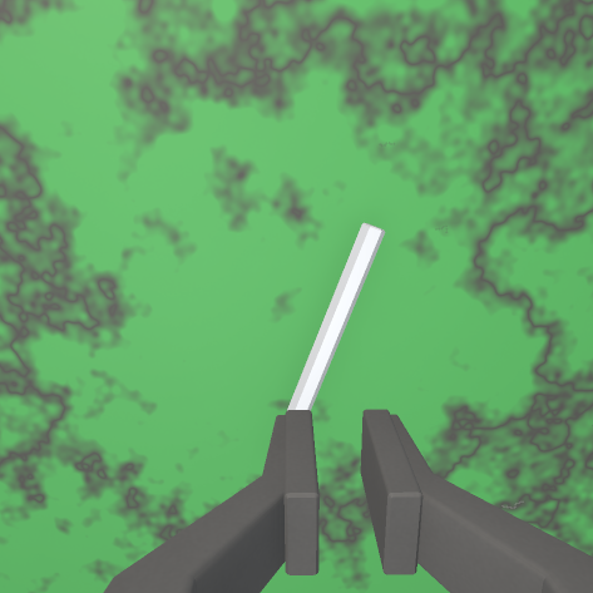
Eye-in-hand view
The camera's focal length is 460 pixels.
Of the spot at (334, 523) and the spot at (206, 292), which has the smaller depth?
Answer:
Should be the spot at (206, 292).
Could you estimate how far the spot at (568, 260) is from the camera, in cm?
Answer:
Around 14.3cm.
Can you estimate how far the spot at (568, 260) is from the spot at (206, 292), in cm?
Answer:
approx 11.2cm
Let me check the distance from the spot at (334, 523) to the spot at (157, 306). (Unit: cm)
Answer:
About 10.0cm apart.
